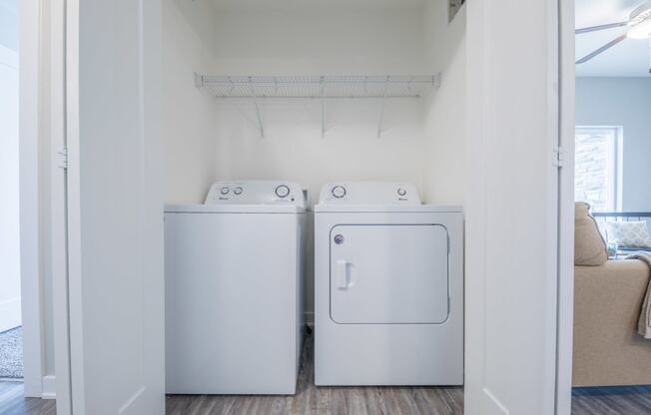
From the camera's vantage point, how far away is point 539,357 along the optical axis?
90 cm

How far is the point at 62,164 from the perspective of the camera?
0.87 metres

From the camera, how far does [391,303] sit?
1.55 meters

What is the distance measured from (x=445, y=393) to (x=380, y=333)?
0.41 meters

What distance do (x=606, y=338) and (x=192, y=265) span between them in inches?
74.5

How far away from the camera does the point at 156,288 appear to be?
1.26 metres

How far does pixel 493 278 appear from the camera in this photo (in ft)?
3.66

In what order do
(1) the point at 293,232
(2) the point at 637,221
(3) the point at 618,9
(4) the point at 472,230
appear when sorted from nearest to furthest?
(4) the point at 472,230, (1) the point at 293,232, (3) the point at 618,9, (2) the point at 637,221

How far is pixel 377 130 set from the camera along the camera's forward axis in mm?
2359

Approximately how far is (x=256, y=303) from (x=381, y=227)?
0.69m

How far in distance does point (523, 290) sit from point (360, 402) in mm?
912

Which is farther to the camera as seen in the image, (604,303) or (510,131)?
(604,303)

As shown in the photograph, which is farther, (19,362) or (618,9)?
(618,9)

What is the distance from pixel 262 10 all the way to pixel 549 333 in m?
2.53

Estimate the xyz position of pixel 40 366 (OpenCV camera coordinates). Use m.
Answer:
(-1.32, 0.74, 1.48)

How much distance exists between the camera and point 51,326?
1.47m

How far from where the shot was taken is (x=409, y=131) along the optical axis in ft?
7.74

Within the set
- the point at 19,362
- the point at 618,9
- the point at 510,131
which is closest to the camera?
the point at 510,131

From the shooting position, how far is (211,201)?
2053mm

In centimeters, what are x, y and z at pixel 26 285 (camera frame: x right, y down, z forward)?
(-139, 36, 149)

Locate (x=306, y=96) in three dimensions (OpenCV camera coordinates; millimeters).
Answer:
(-143, -815, 2342)

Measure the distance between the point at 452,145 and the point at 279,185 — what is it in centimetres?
111
